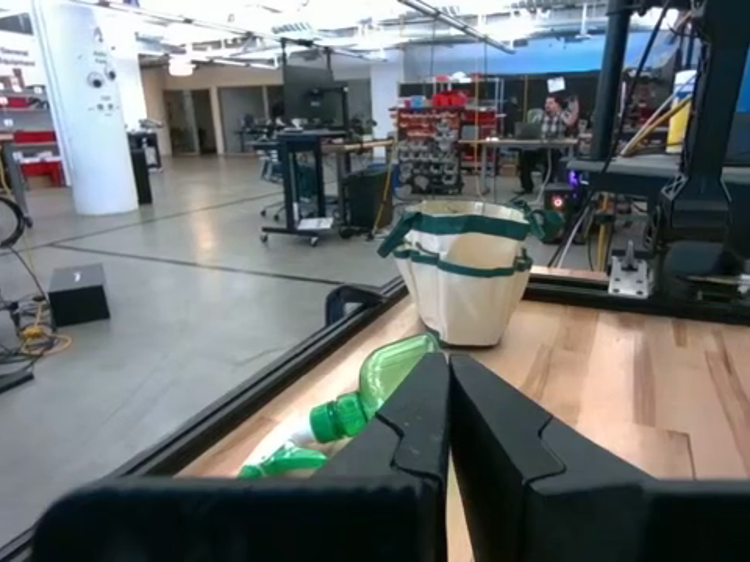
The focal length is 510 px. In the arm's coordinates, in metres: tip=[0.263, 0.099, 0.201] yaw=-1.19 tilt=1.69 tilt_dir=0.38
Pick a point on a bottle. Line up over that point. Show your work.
Bottle: at (339, 419)
Spot straight below the gripper: below the image
Offset right in the image ~ -0.062 m
Offset up in the image ~ 0.256 m
Image right, in the arm's axes = (cos(yaw), sin(yaw)) = (cos(-1.19), sin(-1.19)) = (0.372, -0.928)
Image up, in the arm's axes = (-sin(yaw), cos(yaw)) = (0.928, 0.372)
Move = offset right * image right + offset up * image up = -0.062 * (0.372, -0.928) + 0.256 * (0.928, 0.372) = (0.215, 0.153) m
Target = tip + move = (0.263, 0.099) + (0.215, 0.153) = (0.478, 0.252) m
Distance to move = sqrt(0.215**2 + 0.153**2) = 0.264 m
Lined up before the move (within 0.02 m)? 0.264 >= 0.02, so no
